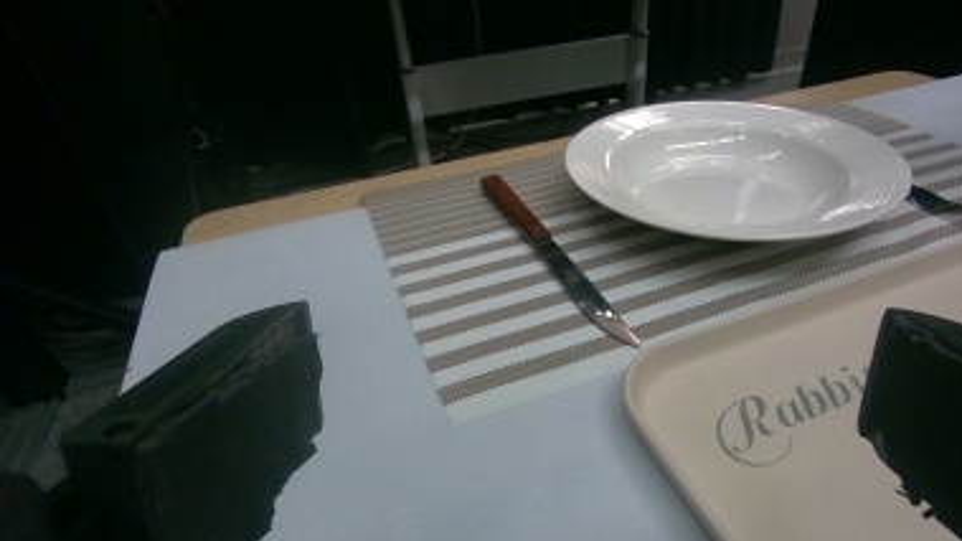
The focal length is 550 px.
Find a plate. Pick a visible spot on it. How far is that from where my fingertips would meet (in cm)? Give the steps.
Where the fingertips would meet: at (585, 342), depth ≈ 11.4 cm
Plate: at (719, 171), depth ≈ 40.6 cm
Ahead = object depth − fingertip depth = 40.6 − 11.4 = 29.2 cm
Right of the fingertips ≈ 12.4 cm
Down from the fingertips ≈ -10.6 cm
Distance = √(ahead² + right² + down²) = √(29.2² + 12.4² + (-10.6)²) = 33.4 cm
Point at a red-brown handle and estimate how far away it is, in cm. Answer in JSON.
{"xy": [498, 191], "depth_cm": 39.5}
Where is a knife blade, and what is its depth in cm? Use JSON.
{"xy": [587, 298], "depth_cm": 30.2}
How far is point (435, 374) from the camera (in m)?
0.265
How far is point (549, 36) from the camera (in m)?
1.930
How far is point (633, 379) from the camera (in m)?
0.240
